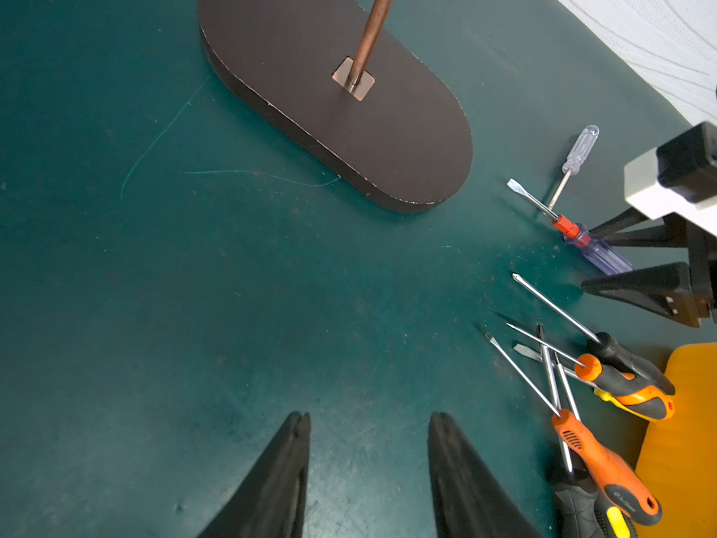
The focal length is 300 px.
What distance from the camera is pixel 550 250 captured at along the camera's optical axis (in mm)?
274

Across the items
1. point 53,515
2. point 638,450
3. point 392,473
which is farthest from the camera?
point 638,450

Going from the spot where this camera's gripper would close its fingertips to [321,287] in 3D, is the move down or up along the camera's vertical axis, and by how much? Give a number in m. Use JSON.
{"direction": "up", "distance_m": 0.037}

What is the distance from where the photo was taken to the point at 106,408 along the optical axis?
149 mm

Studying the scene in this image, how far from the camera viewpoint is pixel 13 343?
144mm

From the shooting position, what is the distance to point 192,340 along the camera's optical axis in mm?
167

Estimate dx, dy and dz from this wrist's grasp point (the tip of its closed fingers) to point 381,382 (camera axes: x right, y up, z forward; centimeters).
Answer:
(1.1, -2.0, 9.9)

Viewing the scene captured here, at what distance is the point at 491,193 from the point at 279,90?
0.19m

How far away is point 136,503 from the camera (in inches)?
5.75

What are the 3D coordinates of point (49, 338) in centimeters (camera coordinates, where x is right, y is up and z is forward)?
(-14.5, -3.0, 14.8)

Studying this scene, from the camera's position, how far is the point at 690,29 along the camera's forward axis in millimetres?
368

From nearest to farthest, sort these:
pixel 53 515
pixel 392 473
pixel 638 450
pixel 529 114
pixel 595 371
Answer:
1. pixel 53 515
2. pixel 392 473
3. pixel 595 371
4. pixel 638 450
5. pixel 529 114

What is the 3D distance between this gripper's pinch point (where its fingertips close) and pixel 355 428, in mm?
98

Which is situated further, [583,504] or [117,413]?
[583,504]

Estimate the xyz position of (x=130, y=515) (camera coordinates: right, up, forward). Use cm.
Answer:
(-10.4, -10.5, 14.4)

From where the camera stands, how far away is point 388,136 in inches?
8.43

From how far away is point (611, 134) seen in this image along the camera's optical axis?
35.5 cm

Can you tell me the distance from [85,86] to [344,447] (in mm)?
245

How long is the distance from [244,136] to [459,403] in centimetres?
22.4

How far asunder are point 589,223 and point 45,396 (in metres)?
0.42

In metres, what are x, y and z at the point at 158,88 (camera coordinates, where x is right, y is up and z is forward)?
(-0.123, 0.104, 0.188)

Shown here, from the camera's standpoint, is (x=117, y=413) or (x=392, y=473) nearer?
(x=117, y=413)

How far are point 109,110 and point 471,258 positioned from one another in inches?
10.06

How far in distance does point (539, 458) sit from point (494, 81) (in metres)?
0.32

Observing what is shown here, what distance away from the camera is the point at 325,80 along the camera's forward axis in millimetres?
206

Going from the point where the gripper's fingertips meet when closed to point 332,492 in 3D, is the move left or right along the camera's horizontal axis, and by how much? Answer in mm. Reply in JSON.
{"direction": "left", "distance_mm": 19}

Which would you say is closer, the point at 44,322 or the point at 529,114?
the point at 44,322
